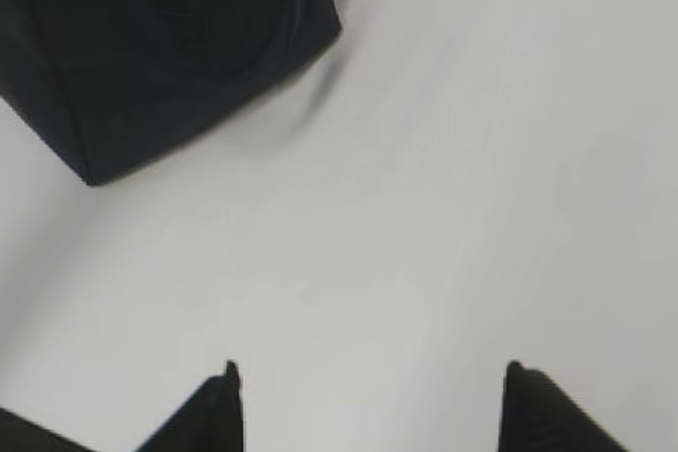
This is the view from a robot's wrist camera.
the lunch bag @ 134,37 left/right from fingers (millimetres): left: 128
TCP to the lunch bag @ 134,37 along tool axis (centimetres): 34.5
